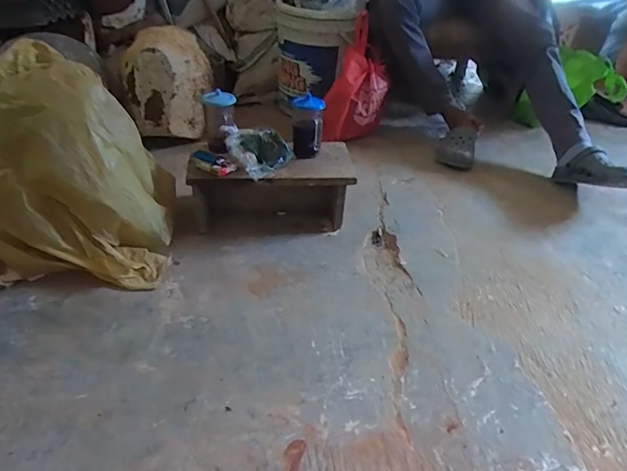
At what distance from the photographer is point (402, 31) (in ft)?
4.250

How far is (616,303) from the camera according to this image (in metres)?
0.950

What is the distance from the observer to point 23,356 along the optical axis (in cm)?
81.9

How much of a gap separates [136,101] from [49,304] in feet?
2.367

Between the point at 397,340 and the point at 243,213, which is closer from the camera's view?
the point at 397,340

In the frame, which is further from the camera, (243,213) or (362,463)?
(243,213)

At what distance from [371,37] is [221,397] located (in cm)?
108.3

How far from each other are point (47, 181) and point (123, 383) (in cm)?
40.9

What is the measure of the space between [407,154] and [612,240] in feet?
1.933

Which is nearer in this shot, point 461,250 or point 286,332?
point 286,332

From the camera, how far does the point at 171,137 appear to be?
56.33 inches

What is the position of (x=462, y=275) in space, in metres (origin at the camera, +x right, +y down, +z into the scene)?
(0.325, 0.088, 1.013)

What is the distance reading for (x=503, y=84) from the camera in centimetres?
154.2

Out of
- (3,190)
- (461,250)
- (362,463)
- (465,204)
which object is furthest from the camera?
(465,204)

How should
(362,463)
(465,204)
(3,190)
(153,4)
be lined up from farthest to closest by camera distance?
(153,4)
(465,204)
(3,190)
(362,463)

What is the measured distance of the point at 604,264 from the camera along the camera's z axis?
1033 mm

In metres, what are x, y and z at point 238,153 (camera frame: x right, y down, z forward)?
(-0.170, -0.184, 1.047)

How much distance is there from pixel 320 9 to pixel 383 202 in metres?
0.646

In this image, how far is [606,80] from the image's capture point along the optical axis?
4.916ft

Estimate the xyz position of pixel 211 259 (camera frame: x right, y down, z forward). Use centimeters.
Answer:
(-22.8, 5.3, 103.7)

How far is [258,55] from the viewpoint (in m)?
1.664

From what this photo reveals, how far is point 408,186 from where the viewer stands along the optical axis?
4.253ft

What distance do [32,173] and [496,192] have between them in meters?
1.106
